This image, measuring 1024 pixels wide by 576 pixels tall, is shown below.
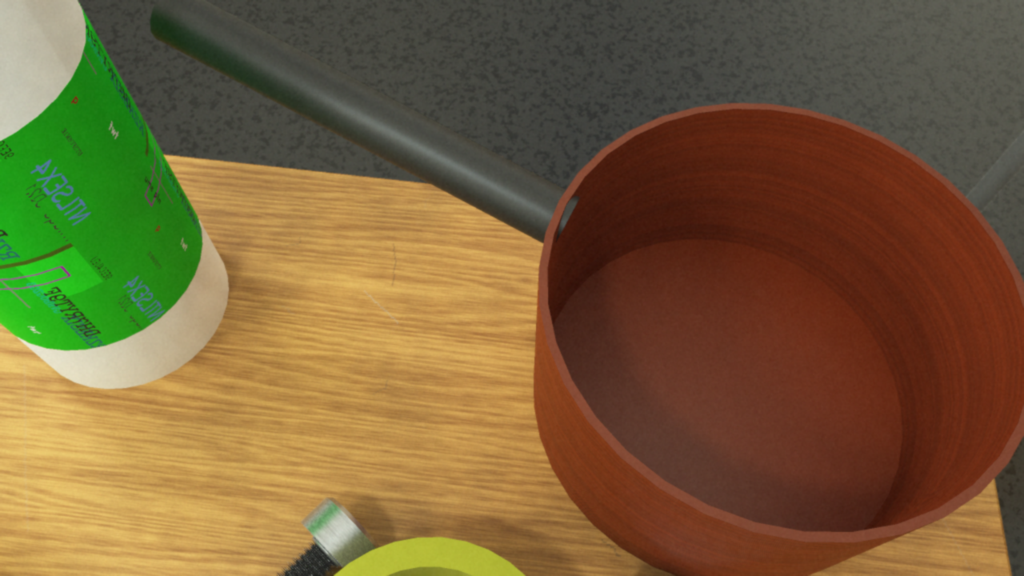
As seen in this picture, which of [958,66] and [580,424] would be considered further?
[958,66]

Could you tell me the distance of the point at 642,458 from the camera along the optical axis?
34.3 centimetres

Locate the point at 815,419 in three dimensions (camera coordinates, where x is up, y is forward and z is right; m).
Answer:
(-0.057, 0.353, 0.132)

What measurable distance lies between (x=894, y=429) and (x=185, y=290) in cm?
30.7

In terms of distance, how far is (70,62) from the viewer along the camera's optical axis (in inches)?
9.40

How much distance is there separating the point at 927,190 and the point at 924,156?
46.66 inches

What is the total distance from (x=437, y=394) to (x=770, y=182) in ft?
0.569

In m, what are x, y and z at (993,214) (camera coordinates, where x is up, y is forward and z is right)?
(0.119, 1.300, 0.772)

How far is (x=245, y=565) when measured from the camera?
322mm

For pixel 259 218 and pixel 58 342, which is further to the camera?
pixel 259 218

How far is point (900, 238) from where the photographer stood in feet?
1.096

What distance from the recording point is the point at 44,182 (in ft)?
0.811

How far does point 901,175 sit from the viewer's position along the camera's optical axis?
316 millimetres

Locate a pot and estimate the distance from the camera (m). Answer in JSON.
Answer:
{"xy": [723, 315], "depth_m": 0.377}

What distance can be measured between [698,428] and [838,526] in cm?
6.7

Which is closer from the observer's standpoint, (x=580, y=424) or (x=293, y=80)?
(x=580, y=424)

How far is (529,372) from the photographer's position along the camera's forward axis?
365 millimetres

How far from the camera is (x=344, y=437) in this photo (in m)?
0.348
